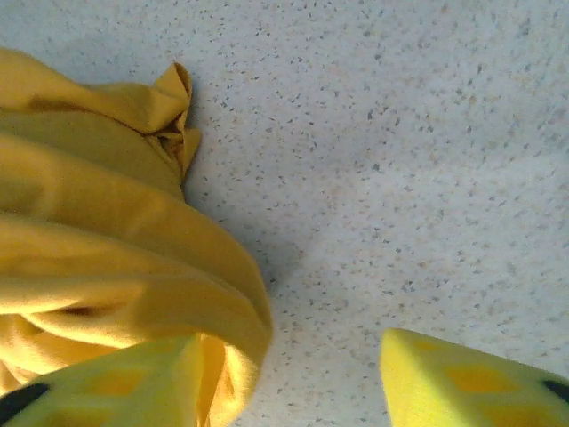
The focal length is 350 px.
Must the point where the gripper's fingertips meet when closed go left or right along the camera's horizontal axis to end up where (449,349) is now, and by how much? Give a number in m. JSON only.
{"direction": "right", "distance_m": 0.034}

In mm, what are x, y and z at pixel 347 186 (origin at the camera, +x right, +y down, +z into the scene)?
(35, -17, 198)

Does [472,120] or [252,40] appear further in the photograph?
[252,40]

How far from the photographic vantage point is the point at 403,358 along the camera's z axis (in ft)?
0.25

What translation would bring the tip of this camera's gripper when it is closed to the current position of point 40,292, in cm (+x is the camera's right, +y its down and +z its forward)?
(-7.5, -1.2, 1.1)

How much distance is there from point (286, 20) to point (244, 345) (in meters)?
0.20

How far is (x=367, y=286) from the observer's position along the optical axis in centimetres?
18.5

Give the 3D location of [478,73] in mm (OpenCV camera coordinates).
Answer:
(103, -77, 184)

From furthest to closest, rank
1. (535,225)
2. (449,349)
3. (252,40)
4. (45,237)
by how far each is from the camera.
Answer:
(252,40) > (535,225) > (45,237) > (449,349)

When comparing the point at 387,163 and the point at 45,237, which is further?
the point at 387,163

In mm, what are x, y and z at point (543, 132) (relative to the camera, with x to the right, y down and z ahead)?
(127, -42, 170)

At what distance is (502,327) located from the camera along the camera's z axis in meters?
0.16

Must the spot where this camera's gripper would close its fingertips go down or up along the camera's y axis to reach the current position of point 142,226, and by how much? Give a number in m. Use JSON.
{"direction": "up", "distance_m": 0.031}

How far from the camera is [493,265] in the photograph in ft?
0.55

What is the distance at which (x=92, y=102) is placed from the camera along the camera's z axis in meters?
0.18

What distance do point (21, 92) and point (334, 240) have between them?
17.8cm

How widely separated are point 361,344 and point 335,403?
3.4 centimetres

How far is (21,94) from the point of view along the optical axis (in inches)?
6.78

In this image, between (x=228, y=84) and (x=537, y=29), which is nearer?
(x=537, y=29)

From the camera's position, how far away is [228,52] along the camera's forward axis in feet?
0.79

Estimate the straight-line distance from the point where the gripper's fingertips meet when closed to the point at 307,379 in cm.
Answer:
10.9

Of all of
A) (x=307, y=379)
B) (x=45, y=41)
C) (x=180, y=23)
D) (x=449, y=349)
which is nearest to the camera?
(x=449, y=349)

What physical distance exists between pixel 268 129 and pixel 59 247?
0.461 feet

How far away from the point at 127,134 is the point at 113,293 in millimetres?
110

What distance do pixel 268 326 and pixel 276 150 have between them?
106mm

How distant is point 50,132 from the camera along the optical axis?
0.16m

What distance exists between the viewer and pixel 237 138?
0.23 meters
